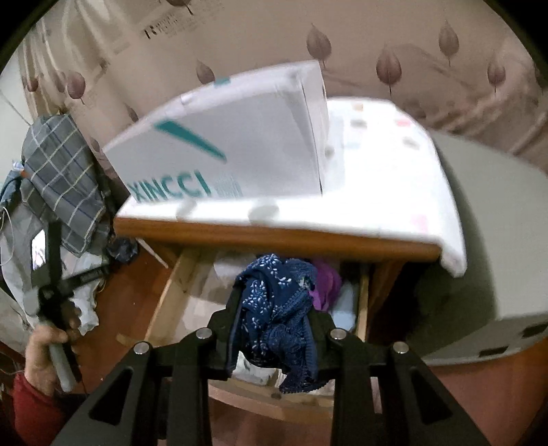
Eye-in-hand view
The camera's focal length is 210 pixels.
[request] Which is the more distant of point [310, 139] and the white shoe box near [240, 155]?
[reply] white shoe box near [240, 155]
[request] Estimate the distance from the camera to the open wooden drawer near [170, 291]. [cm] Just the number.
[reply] 38.1
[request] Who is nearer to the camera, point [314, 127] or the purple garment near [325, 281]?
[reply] point [314, 127]
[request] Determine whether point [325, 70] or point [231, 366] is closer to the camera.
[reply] point [231, 366]
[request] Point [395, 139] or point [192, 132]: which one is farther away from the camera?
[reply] point [395, 139]
